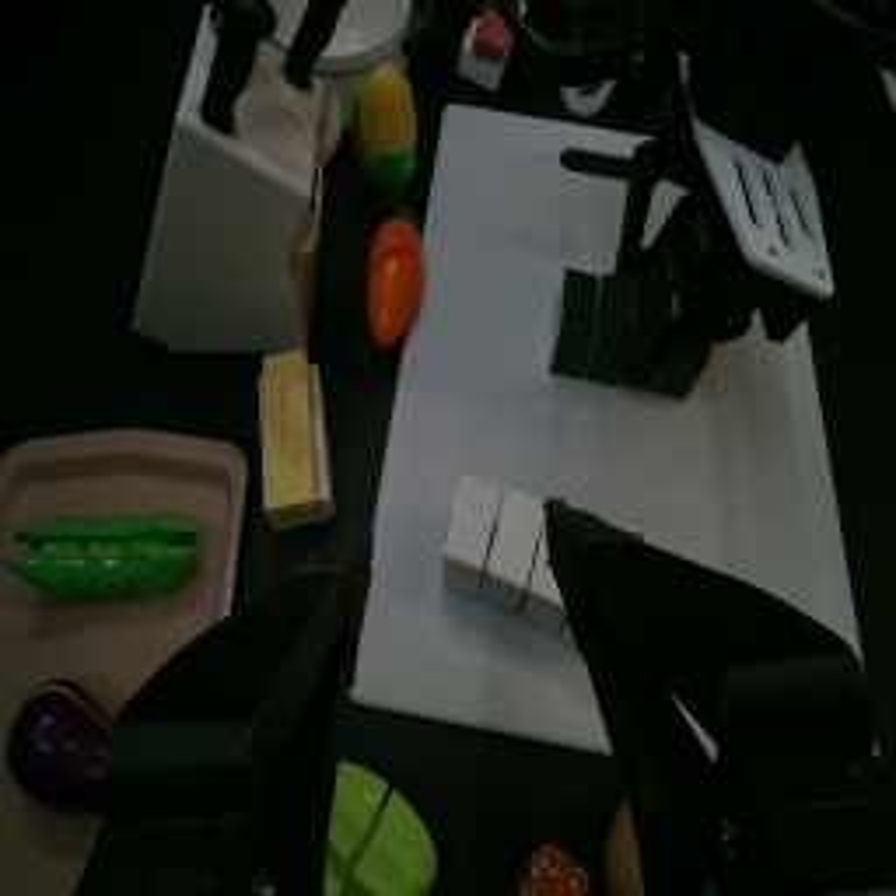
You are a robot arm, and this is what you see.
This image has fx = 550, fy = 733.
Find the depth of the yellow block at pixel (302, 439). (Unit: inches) Maybe 11.8 in.
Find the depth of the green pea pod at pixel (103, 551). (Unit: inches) Maybe 10.9 in.
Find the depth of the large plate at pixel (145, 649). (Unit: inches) Maybe 11.2 in.
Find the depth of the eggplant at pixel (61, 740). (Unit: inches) Maybe 9.3 in.
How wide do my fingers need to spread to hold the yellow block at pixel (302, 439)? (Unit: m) About 0.034 m, judging by the image.
